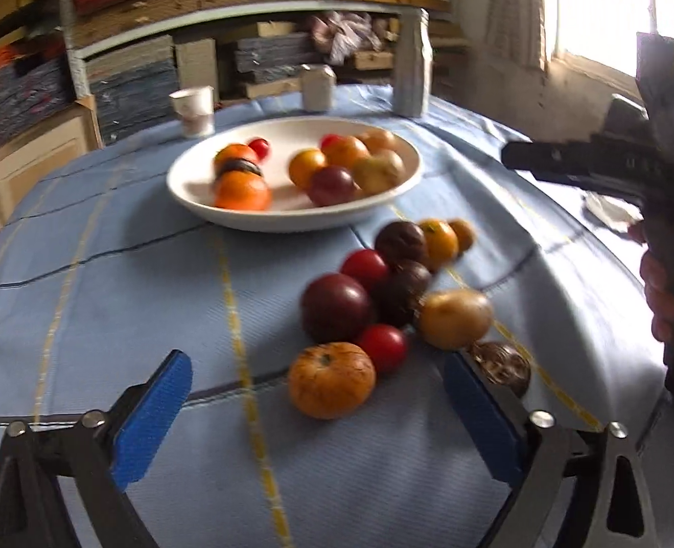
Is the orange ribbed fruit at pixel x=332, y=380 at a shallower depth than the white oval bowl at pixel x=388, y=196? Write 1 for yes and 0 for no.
1
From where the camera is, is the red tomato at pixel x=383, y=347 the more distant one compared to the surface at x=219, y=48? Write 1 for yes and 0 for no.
0
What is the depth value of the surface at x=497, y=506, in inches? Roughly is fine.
4 in.
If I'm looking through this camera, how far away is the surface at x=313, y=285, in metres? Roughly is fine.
0.17 m.
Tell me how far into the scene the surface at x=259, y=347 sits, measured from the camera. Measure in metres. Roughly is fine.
0.18 m.
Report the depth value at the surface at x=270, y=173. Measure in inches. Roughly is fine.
13 in.
